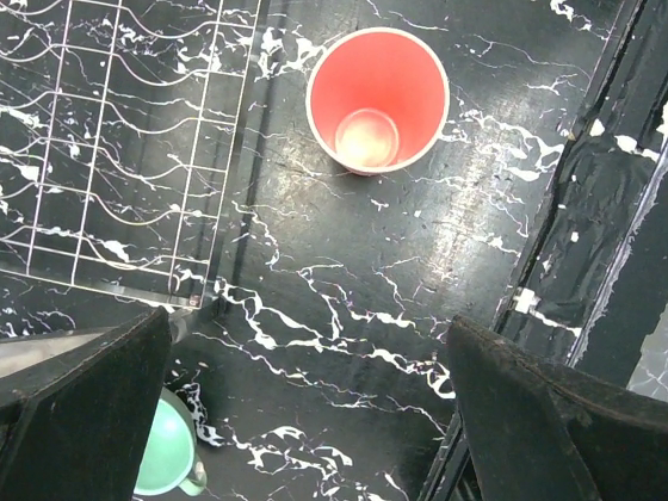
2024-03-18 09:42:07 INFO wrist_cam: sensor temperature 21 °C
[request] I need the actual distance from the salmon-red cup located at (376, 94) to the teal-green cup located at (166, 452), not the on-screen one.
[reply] Approx. 34.2 centimeters
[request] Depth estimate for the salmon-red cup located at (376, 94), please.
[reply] Approx. 37.7 centimeters
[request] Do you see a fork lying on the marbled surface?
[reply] No, there's no fork.
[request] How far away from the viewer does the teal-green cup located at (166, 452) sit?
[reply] Approx. 38.1 centimeters
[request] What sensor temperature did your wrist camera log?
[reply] The logged sensor temperature was 21 °C.
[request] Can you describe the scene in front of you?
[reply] I'm looking down at a black surface with white marble-like veins. A salmon-red cup stands near the top, a wire rack is at the upper left, and a pale green cup is partly hidden at the lower left. My two dark gripper fingers reach in from the bottom corners.
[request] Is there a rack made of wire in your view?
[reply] Yes, at the upper left.
